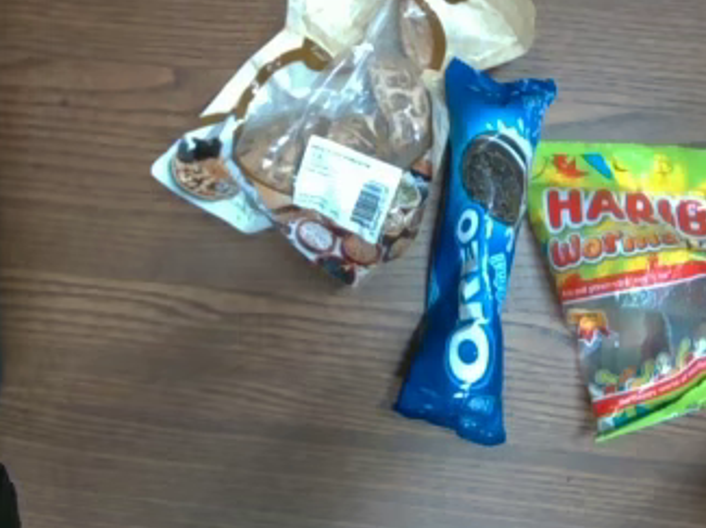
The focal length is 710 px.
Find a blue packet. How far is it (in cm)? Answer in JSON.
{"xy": [450, 394], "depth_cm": 35.4}
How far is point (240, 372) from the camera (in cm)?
39.6
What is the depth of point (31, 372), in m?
0.40
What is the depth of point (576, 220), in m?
0.38
